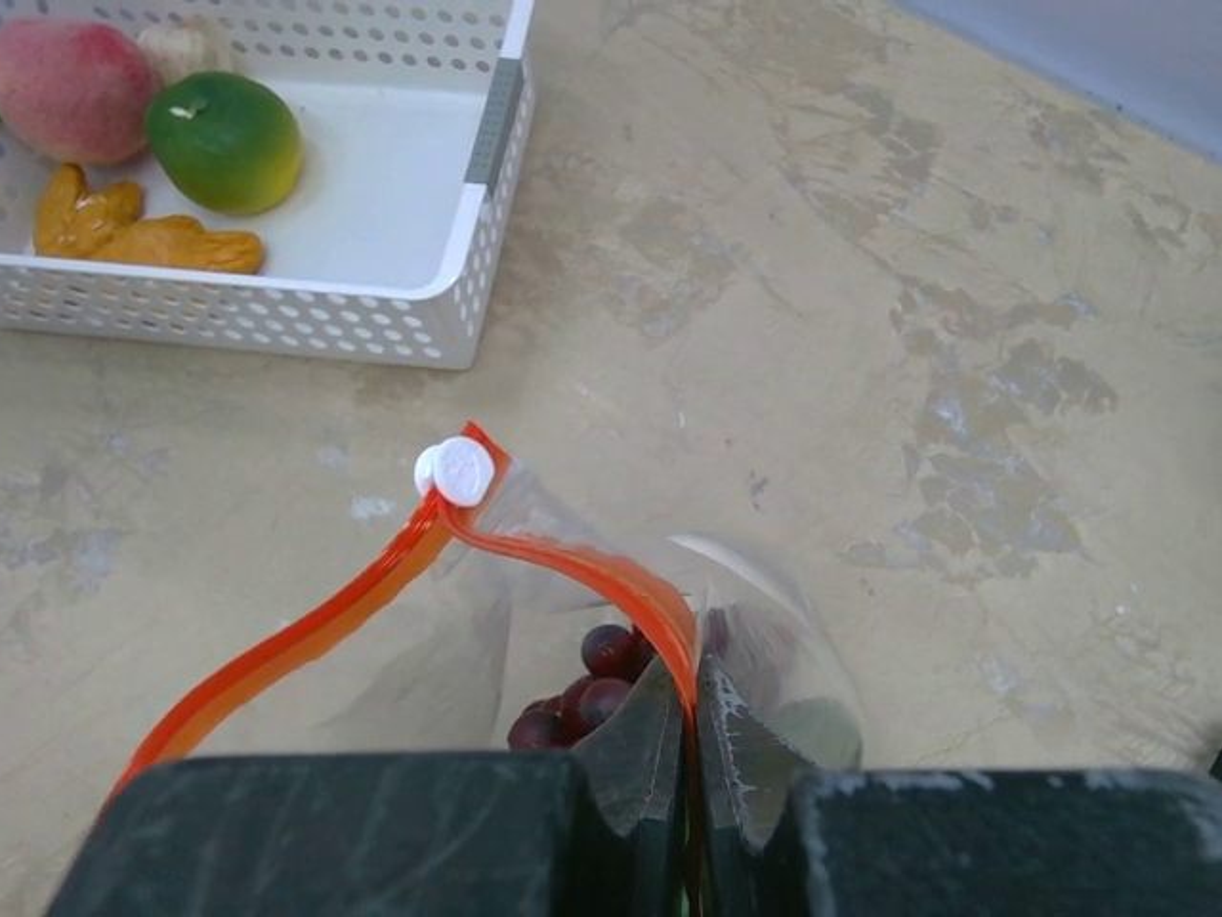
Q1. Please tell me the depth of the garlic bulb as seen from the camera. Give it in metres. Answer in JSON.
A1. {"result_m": 0.462}

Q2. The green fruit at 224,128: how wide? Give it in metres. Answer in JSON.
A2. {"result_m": 0.072}

